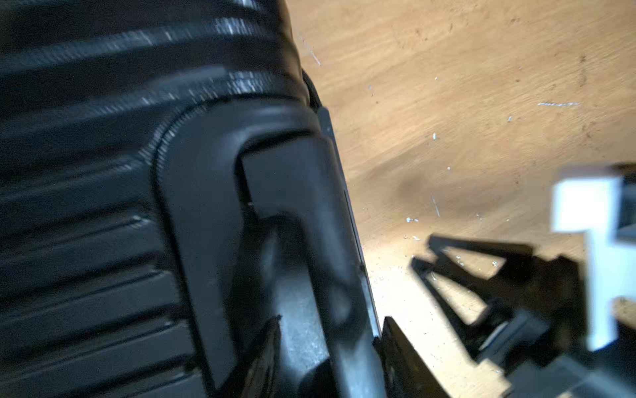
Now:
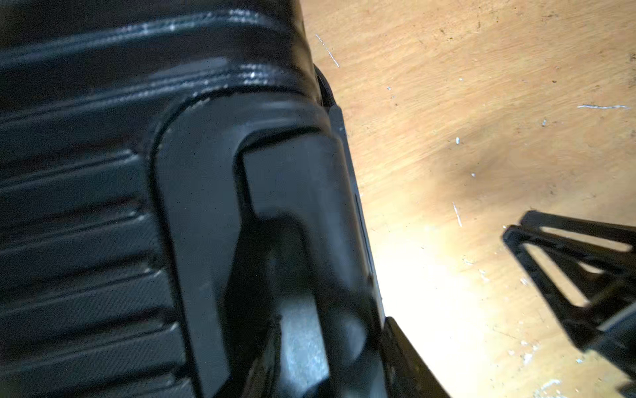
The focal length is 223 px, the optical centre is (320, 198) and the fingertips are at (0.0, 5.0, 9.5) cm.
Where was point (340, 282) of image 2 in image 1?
[336, 272]
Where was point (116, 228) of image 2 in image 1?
[122, 232]
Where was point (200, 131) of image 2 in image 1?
[200, 137]
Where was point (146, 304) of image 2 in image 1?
[154, 303]
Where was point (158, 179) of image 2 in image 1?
[160, 183]
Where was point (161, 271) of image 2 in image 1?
[167, 271]
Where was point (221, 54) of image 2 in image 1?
[218, 62]
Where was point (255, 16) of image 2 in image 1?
[248, 24]
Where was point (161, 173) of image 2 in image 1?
[164, 178]
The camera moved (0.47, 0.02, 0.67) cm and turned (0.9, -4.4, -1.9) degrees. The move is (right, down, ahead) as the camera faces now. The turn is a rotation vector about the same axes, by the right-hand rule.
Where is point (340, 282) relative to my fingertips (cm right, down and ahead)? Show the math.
Same point in image 1: (336, 272)
Lens distortion: small
With the camera's turn undone = (336, 272) rotated by (-0.9, 4.4, 1.9) degrees = (351, 277)
Parallax in x = 351 - 340 = 11 px
Pixels from centre = 351 - 320 = 31 px
Depth = (focal length * move right - pixels from centre * move ahead) / parallax = (223 * 0.47 - 31 * 0.67) / 11 = (104.81 - 20.77) / 11 = 84.04 / 11 = 7.6 cm
Right of the camera ~ 0.7 cm
Down from the camera ~ 2.7 cm
Offset = (right, down, depth) - fingertips = (0.7, 2.7, 7.6) - (0.0, 5.0, 9.5) = (0.7, -2.3, -1.9) cm
Between the fingers? no
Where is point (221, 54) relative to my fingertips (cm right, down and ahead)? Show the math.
Same point in image 1: (218, 62)
Lens distortion: small
With the camera's turn undone = (218, 62) rotated by (-0.9, 4.4, 1.9) degrees = (243, 68)
Parallax in x = 243 - 221 = 22 px
Pixels from centre = 243 - 320 = -77 px
Depth = (focal length * move right - pixels from centre * move ahead) / parallax = (223 * 0.47 - (-77) * 0.67) / 22 = (104.81 - (-51.59)) / 22 = 156.4 / 22 = 7.1 cm
Right of the camera ~ -3.2 cm
Down from the camera ~ -4.3 cm
Offset = (right, down, depth) - fingertips = (-3.2, -4.3, 7.1) - (0.0, 5.0, 9.5) = (-3.2, -9.3, -2.4) cm
Between the fingers? no
